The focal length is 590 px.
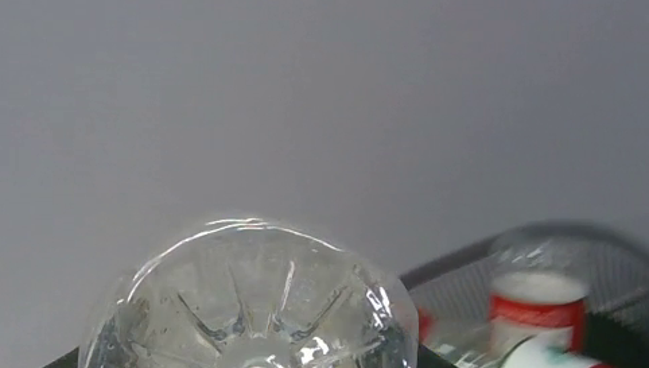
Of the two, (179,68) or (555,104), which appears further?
(555,104)

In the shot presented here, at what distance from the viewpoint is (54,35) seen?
0.424 meters

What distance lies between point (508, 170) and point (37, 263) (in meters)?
0.447

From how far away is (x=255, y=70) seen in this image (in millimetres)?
464

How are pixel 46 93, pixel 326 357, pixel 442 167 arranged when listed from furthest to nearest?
1. pixel 442 167
2. pixel 46 93
3. pixel 326 357

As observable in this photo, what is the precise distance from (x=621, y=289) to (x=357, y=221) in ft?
0.764

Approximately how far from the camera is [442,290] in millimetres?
464

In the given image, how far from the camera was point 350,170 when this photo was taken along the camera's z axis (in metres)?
0.527

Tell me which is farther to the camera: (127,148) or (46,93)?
(127,148)

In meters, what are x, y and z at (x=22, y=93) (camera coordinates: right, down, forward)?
(-0.234, -0.070, 0.442)

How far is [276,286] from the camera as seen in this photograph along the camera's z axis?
113 millimetres

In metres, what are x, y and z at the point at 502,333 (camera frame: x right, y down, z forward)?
(0.116, 0.098, 0.381)

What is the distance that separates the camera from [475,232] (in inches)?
23.24

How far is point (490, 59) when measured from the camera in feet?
1.598

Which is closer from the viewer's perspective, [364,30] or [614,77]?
[364,30]

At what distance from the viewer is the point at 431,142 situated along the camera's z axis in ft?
1.710

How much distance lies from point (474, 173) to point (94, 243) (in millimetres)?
356

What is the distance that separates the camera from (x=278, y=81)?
0.471m

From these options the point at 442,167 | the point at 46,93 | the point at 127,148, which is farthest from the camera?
the point at 442,167

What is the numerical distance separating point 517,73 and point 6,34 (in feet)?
1.294

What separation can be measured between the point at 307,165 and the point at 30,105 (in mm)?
231

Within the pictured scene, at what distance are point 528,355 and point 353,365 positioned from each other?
277 mm

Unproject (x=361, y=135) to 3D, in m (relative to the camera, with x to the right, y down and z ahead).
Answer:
(0.031, -0.040, 0.509)
